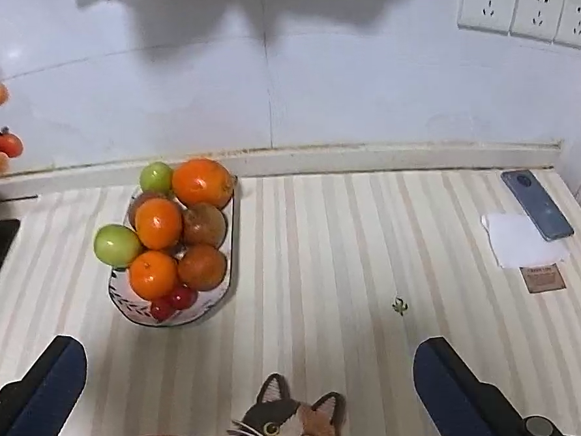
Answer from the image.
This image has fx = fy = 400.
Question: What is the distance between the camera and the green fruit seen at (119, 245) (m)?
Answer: Somewhere near 0.479 m.

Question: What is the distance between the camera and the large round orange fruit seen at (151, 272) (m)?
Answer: Somewhere near 0.466 m.

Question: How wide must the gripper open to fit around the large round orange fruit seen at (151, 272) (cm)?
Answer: Somewhere near 6.1 cm.

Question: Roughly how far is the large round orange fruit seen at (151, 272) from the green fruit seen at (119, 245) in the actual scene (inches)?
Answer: Roughly 2.2 in in a straight line.

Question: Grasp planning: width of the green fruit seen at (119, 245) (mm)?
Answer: I'd say 58 mm.

